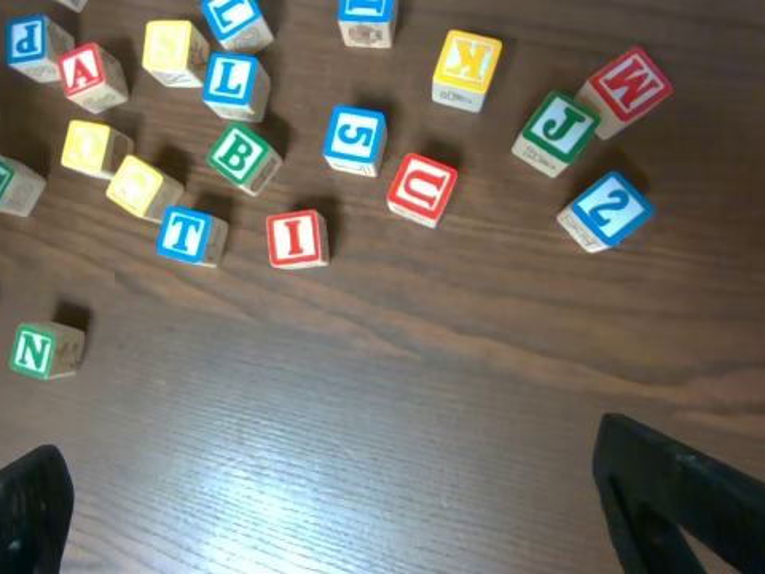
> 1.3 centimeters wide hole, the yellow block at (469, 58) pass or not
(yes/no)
no
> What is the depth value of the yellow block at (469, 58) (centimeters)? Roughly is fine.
28 centimeters
